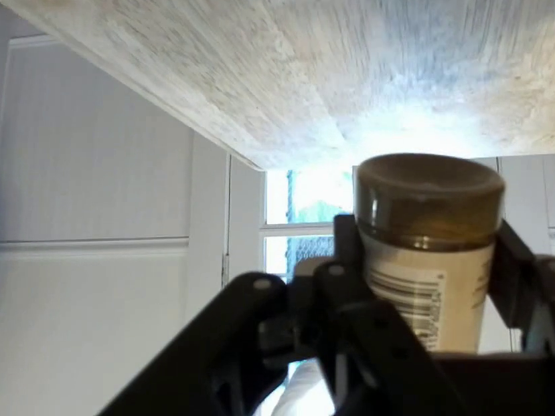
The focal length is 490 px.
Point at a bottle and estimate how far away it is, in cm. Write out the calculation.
Pixel: (427, 196)
Edges: (363, 244), (491, 260)
Apparent size = √((491 - 363)² + (260 - 244)²) = 129 px
True size ≈ 3.6 cm
Distance = focal length × true size / apparent size = 490 × 3.6 / 129 = 13.7 cm
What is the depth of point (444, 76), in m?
0.27
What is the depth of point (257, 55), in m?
0.24
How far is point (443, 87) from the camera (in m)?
0.28
